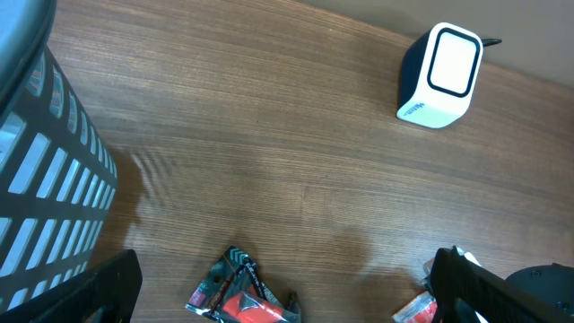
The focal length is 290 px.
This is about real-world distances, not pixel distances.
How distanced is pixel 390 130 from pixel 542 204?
0.999 ft

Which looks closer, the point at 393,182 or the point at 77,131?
the point at 77,131

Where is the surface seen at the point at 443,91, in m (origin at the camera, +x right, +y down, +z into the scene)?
(0.213, -0.096, 0.395)

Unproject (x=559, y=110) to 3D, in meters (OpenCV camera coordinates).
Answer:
(0.521, -0.098, 0.552)

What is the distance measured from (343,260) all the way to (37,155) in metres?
0.331

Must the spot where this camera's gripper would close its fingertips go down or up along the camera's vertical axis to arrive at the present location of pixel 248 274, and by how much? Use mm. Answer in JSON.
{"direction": "down", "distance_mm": 92}

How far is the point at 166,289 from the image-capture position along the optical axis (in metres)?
0.310

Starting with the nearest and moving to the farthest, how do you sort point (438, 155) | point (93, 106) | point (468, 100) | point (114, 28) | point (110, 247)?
point (110, 247) → point (93, 106) → point (114, 28) → point (468, 100) → point (438, 155)

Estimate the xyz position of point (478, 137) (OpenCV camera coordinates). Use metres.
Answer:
(0.317, -0.041, 0.480)

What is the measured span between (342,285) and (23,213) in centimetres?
32.7

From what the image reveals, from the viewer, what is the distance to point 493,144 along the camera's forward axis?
1.592 ft

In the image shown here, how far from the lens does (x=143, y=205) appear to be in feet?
1.058

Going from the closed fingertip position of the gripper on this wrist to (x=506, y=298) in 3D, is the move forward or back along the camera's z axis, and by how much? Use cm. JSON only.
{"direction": "back", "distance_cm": 3.2}

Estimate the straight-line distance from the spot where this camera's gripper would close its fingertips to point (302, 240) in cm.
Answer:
27.5

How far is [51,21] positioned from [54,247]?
149 mm

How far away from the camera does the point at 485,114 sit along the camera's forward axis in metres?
0.496

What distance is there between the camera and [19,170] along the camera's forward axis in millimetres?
113

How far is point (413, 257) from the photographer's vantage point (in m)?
0.398

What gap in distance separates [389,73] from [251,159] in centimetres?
26.5

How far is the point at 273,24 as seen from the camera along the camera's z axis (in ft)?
1.383

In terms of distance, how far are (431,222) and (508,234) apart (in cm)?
14.4

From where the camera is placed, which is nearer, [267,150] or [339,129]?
[267,150]

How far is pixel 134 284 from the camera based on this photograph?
0.092 m

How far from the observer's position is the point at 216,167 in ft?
1.161

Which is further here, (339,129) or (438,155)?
(438,155)

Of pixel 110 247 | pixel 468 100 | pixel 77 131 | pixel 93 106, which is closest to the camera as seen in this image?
pixel 77 131

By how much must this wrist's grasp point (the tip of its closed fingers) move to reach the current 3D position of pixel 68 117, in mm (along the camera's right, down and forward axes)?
(-108, -56, 48)
